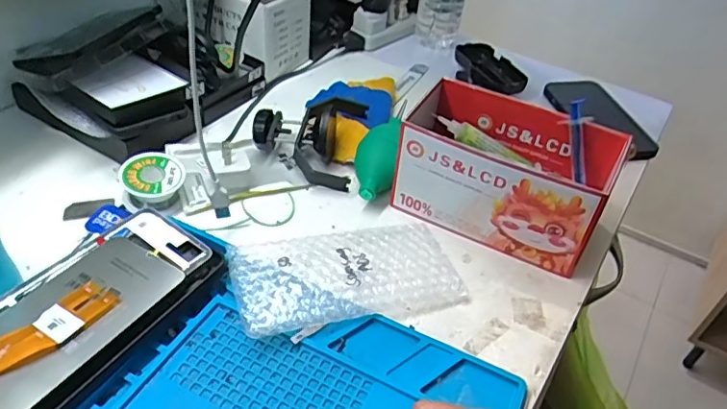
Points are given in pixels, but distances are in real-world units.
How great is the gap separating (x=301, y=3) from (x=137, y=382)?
19.68 inches

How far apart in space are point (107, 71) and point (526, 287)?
0.482 metres

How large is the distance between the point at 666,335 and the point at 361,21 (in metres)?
1.069

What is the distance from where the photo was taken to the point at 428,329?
16.48 inches

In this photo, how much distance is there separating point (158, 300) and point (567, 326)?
30.6cm

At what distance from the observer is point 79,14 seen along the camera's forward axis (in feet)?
2.117

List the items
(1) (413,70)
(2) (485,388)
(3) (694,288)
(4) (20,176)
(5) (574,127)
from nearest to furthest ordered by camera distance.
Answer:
(2) (485,388) < (5) (574,127) < (4) (20,176) < (1) (413,70) < (3) (694,288)

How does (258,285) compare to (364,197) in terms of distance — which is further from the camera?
(364,197)

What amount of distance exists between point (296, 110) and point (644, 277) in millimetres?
1202

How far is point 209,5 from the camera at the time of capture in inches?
26.20

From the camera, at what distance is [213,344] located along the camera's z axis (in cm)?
39.7

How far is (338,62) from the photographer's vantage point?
75.7 cm

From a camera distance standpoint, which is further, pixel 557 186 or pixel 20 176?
pixel 20 176

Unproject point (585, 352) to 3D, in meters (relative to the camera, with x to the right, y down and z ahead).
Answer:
(0.340, 0.228, 0.855)

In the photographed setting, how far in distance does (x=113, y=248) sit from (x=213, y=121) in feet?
0.782

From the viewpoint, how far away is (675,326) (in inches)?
52.53

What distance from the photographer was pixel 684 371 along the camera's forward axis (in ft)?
4.231

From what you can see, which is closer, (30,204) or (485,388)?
(485,388)

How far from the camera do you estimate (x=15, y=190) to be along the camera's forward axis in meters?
0.510

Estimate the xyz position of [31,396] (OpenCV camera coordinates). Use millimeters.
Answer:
(-195, 113, 328)

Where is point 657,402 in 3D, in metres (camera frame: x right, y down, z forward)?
(0.672, 0.454, 1.275)

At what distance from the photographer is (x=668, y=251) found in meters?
1.538

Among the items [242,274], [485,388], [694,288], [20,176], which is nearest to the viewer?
[485,388]
